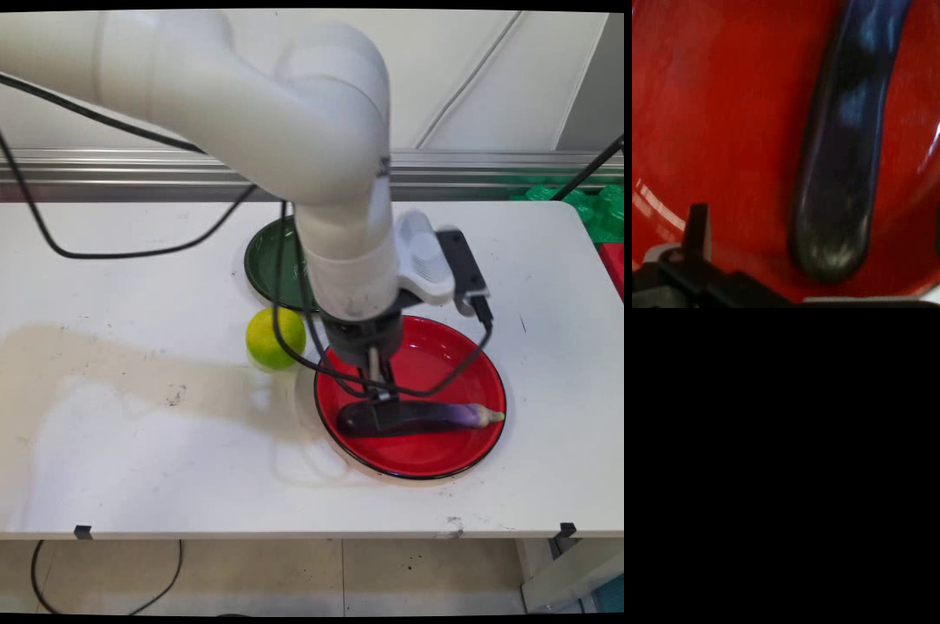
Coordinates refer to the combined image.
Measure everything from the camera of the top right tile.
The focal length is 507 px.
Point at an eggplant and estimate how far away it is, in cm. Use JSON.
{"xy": [852, 119], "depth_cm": 24.9}
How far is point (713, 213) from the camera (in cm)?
28.6
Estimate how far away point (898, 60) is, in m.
0.269
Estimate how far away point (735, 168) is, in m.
0.283
